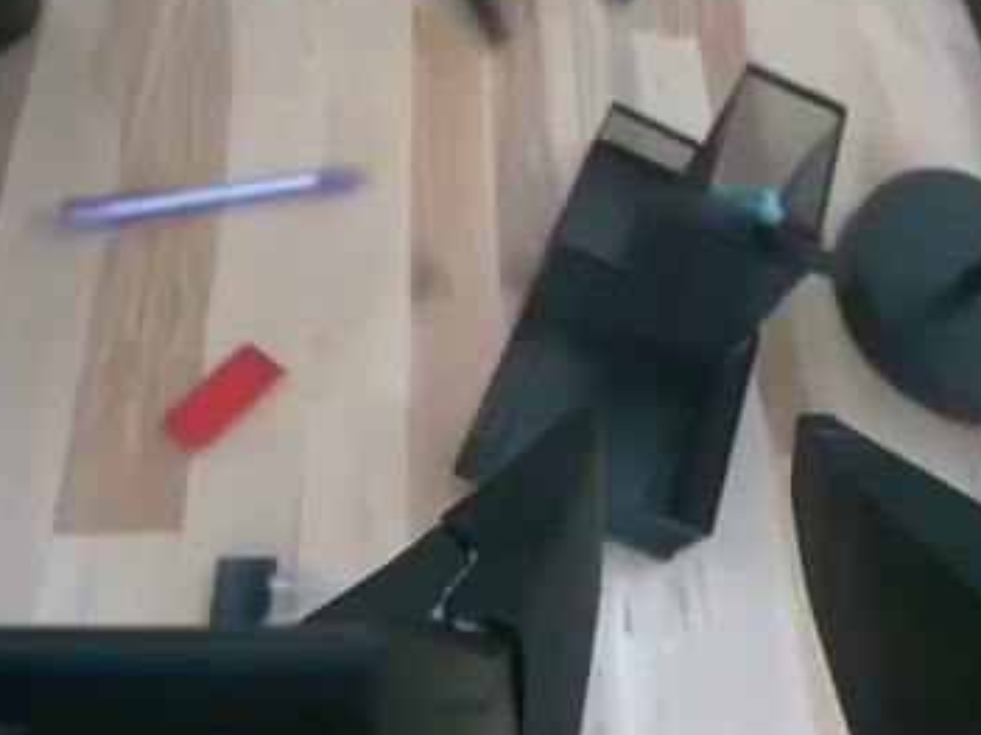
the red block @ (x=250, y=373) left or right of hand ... left
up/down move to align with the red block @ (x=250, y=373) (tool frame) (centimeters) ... 11.4 down
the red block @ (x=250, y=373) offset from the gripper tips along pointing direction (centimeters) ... 25.3
